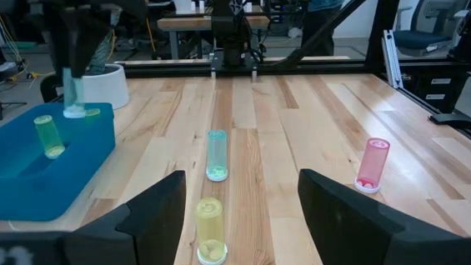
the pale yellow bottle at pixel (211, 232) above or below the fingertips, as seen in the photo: below
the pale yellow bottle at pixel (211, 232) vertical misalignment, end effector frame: down: 9.8 cm
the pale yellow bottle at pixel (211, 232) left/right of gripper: left
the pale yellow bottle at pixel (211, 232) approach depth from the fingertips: 8.8 cm
